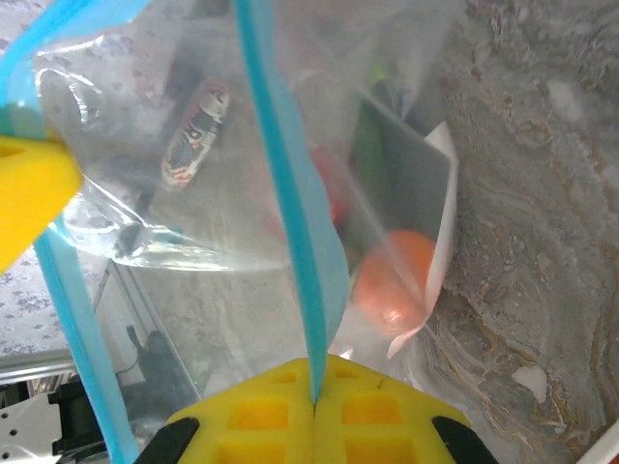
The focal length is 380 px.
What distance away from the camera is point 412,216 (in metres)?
0.290

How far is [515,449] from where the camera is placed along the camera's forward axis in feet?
0.784

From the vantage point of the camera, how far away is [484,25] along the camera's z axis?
0.275m

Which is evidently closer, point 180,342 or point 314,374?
point 314,374

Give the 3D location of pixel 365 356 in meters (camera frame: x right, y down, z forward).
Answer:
(0.045, 0.103, 0.315)

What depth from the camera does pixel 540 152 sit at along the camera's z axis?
245 mm

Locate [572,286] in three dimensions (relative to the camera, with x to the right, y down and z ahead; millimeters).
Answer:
(159, 33, 227)

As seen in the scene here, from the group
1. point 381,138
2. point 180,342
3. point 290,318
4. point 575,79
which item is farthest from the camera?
point 180,342

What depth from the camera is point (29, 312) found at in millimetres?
645

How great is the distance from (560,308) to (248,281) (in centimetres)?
29.7

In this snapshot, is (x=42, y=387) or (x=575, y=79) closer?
(x=575, y=79)

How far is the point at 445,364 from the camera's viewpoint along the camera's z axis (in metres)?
0.273

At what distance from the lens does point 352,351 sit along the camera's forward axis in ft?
1.053

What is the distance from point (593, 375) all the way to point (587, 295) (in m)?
0.046

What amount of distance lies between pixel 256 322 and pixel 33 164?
337 mm

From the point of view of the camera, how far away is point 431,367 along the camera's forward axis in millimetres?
280

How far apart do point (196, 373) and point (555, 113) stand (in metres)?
0.462

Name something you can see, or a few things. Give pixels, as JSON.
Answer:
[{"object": "food", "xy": [392, 275]}]
